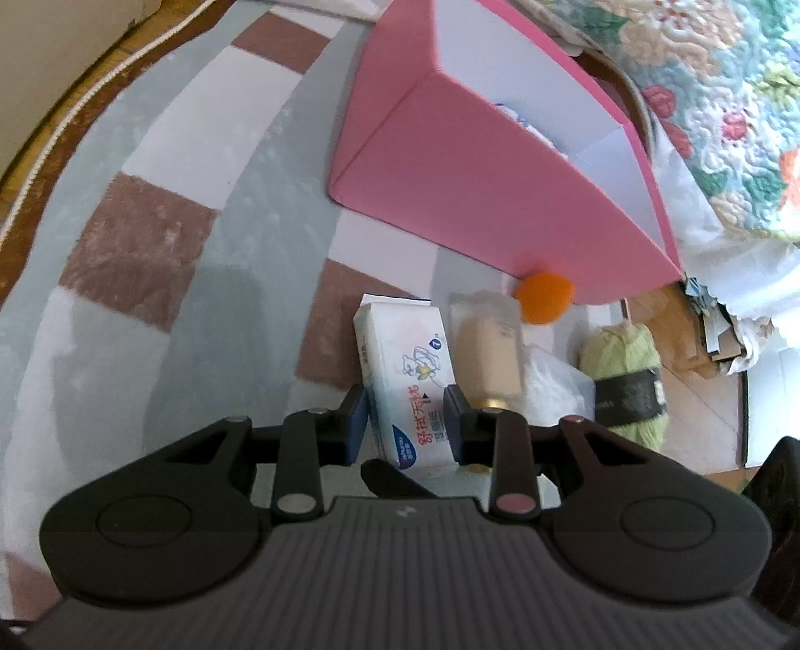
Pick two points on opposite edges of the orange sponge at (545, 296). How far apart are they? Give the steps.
Real size ≈ 4.0 cm
Edges: (535, 271), (556, 321)
Apparent size = √((556 - 535)² + (321 - 271)²) = 54 px
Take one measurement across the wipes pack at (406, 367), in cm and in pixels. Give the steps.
Real size ≈ 7.3 cm
Edges: (396, 302), (424, 469)
Apparent size = √((424 - 396)² + (469 - 302)²) = 169 px
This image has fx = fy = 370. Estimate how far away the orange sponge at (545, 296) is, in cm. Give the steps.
Depth = focal length · real size / apparent size = 370 · 4.0 / 54 = 27.4 cm
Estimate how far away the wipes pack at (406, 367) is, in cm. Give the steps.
Depth = focal length · real size / apparent size = 370 · 7.3 / 169 = 16.0 cm
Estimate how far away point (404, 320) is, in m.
0.165
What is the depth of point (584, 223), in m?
0.205
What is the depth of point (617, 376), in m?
0.260
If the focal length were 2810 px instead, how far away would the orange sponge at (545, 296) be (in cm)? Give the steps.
Depth = focal length · real size / apparent size = 2810 · 4.0 / 54 = 208.1 cm
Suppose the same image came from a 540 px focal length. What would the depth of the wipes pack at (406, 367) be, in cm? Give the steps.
Depth = focal length · real size / apparent size = 540 · 7.3 / 169 = 23.3 cm
